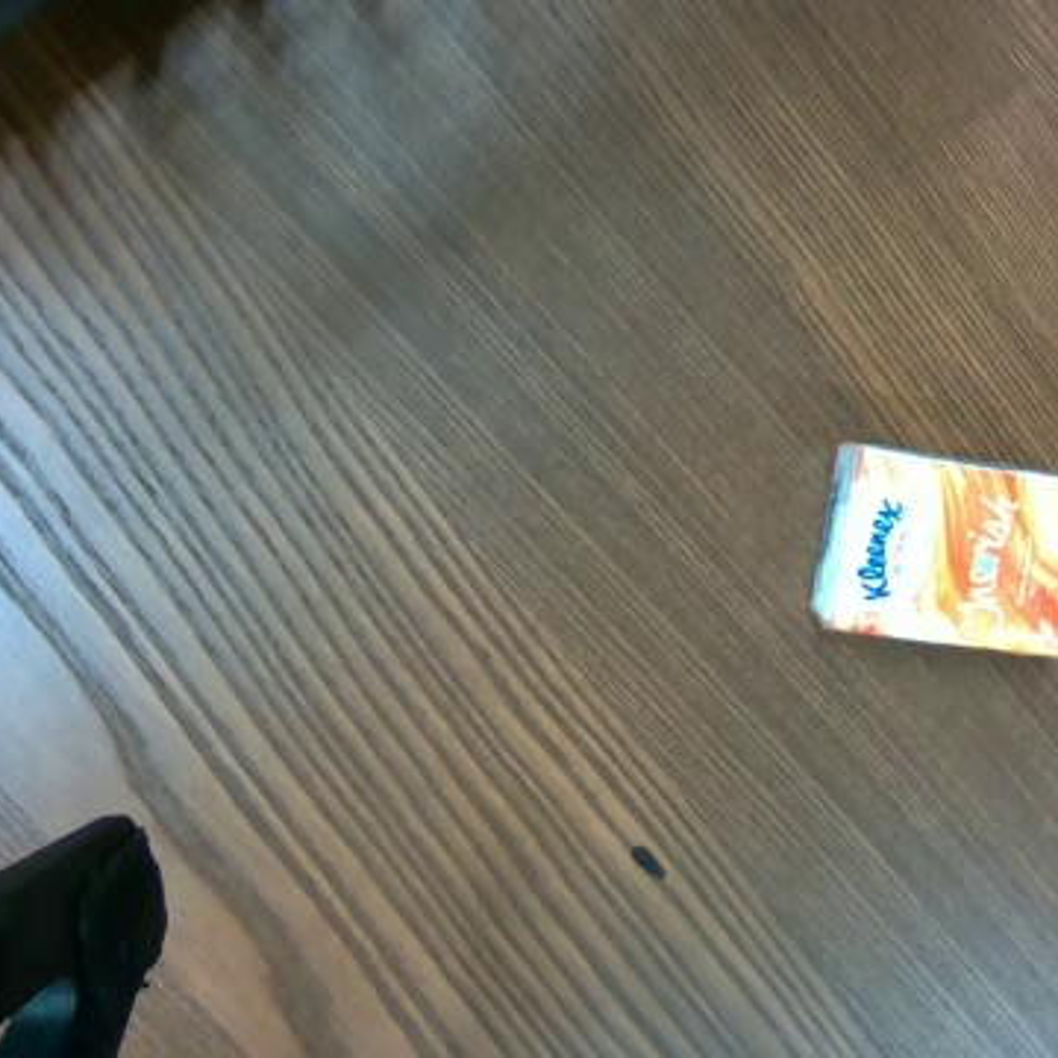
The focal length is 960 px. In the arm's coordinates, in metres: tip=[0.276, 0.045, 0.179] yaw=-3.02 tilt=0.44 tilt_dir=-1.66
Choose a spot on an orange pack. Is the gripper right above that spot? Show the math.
Orange pack: at (959, 539)
Going straight down, the gripper lands at: (573, 624)
Error right in the image ≈ 0.106 m
Error up in the image ≈ 0.027 m
Image right, in the arm's axes = (cos(yaw), sin(yaw)) = (cos(-3.02), sin(-3.02)) = (-0.993, -0.121)
Image up, in the arm's axes = (-sin(yaw), cos(yaw)) = (0.121, -0.993)
Move = error right × image right + error up × image up = 0.106 × (-0.993, -0.121) + 0.027 × (0.121, -0.993) = (-0.102, -0.040) m
New position = tip + move = (0.276, 0.045) + (-0.102, -0.040) = (0.174, 0.005) m
Distance to move = √((-0.102)² + (-0.040)²) = 0.110 m
Lined up (within 0.02 m)? 0.110 ≥ 0.02, so no
